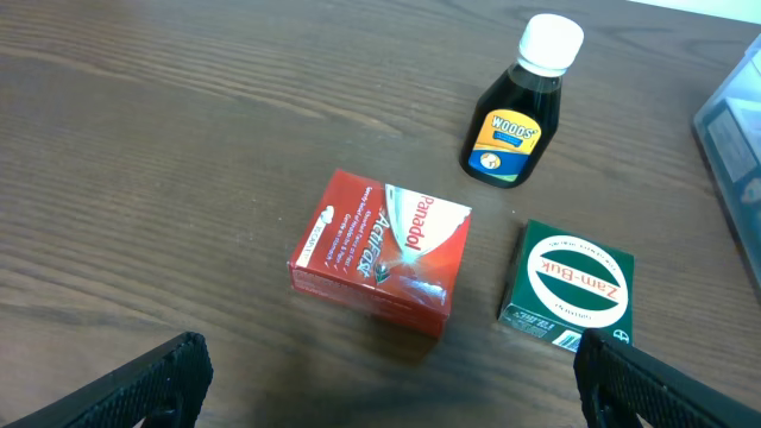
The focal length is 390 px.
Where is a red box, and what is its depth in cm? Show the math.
Pixel: (376, 257)
Edge pixels: (311, 225), (455, 273)
Size in pixels = sqrt((455 - 311)^2 + (273 - 225)^2) = 152 px
Actual size: about 8.2 cm
Distance = focal length * actual size / size in pixels = 390 * 8.2 / 152 = 21.0 cm
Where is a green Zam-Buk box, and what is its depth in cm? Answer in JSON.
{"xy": [568, 295], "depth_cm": 20.7}
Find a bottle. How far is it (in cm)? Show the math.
Pixel: (514, 124)
Edge pixels: (489, 88), (558, 110)
Size in pixels = sqrt((558 - 489)^2 + (110 - 88)^2) = 72 px
Actual size: about 4.3 cm
Distance = focal length * actual size / size in pixels = 390 * 4.3 / 72 = 23.3 cm
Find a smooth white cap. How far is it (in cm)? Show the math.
Pixel: (553, 35)
Edge pixels: (523, 34), (574, 56)
Size in pixels = sqrt((574 - 523)^2 + (56 - 34)^2) = 56 px
Actual size: about 3.0 cm
Distance = focal length * actual size / size in pixels = 390 * 3.0 / 56 = 20.9 cm
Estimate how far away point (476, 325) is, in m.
0.22
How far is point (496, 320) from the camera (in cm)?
22.2
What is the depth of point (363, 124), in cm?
31.1
